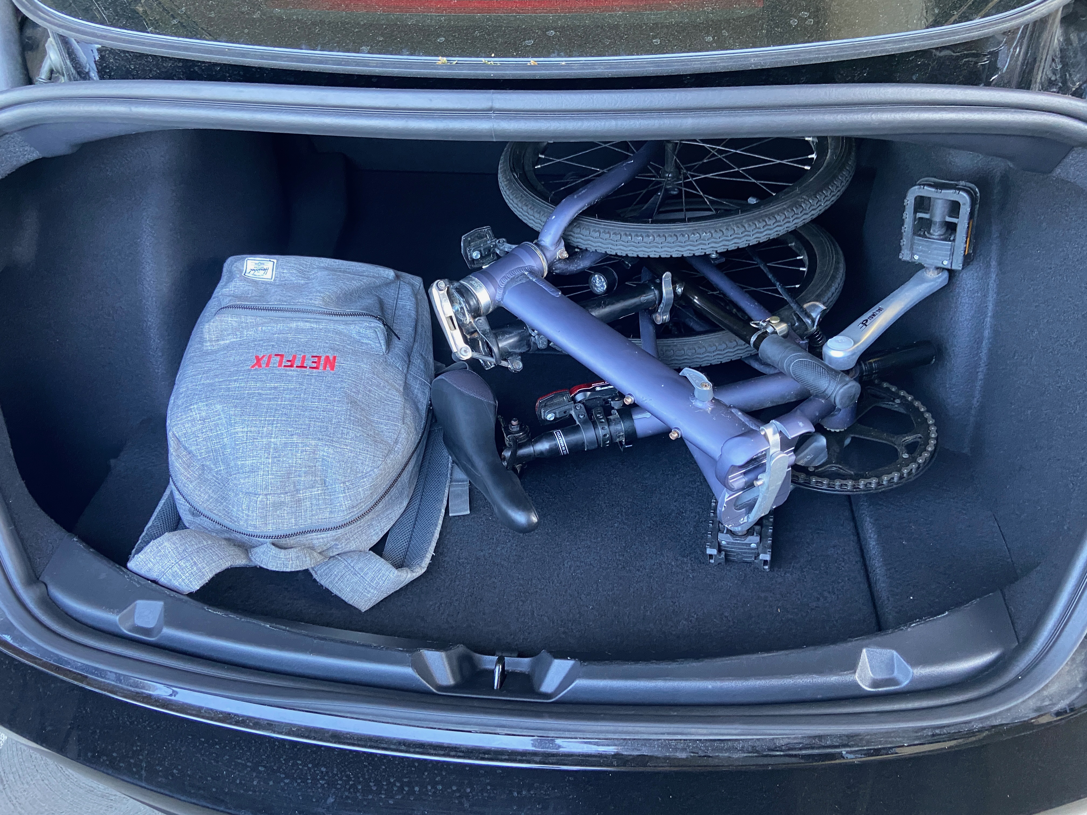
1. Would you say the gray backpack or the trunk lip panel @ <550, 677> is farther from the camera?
The gray backpack.
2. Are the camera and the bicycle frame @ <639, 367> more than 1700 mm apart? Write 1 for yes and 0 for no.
0
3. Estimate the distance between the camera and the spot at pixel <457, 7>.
1158 mm.
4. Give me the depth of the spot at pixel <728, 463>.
1146 mm.
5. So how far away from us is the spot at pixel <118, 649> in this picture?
1112 mm.
